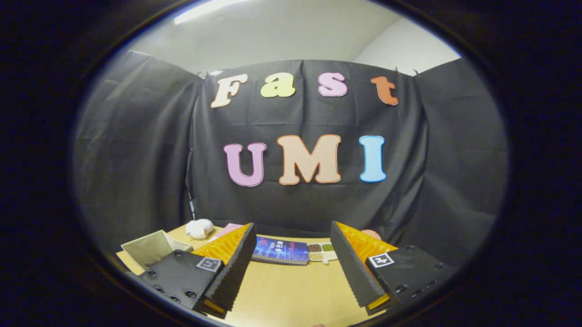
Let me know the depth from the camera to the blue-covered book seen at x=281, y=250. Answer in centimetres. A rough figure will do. 56cm
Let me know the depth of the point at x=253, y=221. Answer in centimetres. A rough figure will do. 95cm
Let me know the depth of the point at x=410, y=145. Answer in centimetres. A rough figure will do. 78cm
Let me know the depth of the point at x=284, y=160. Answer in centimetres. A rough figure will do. 90cm
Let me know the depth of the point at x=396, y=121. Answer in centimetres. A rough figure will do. 84cm
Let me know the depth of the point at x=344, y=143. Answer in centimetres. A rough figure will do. 87cm
